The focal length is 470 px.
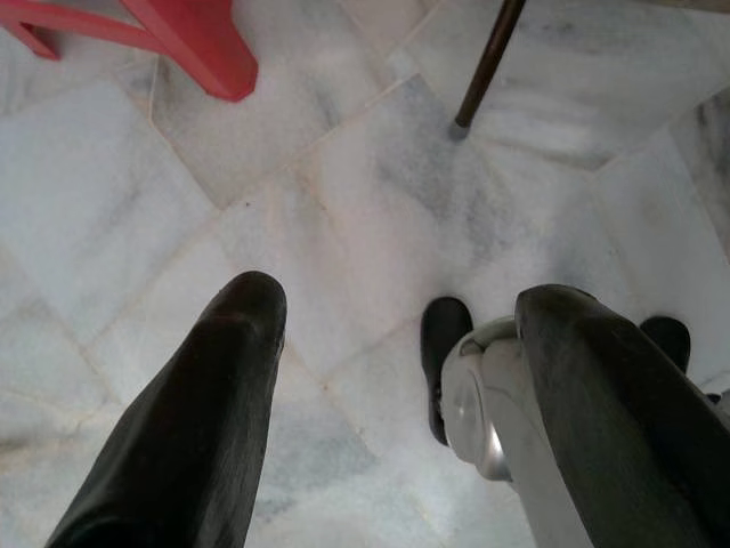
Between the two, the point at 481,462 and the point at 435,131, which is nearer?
the point at 481,462

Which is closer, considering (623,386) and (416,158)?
(623,386)

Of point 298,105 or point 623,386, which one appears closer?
point 623,386

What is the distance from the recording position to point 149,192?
0.650 meters

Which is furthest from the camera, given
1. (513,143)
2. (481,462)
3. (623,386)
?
(513,143)

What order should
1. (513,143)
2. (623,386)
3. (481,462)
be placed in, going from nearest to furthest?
(623,386), (481,462), (513,143)

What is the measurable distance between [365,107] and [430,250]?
214 mm

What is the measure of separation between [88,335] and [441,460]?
0.531 m

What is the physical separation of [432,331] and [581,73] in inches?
15.68

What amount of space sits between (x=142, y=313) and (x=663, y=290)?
72.0cm

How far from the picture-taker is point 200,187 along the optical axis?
0.644m

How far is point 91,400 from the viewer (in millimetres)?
662

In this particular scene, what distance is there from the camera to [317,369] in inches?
25.09

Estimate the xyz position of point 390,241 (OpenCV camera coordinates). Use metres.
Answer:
(0.035, -0.042, 0.631)

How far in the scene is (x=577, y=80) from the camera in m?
0.612

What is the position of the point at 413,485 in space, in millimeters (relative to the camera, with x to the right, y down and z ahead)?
(67, 293, 629)

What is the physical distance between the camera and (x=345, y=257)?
63.4cm

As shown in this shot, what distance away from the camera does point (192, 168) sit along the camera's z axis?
64.5 centimetres

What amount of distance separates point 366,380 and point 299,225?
0.233 metres

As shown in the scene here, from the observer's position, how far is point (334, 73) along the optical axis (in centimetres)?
63.0

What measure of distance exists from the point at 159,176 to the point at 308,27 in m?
0.293

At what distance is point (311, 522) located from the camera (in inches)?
25.22

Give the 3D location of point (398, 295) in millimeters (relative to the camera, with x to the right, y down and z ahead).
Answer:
(46, 32, 630)
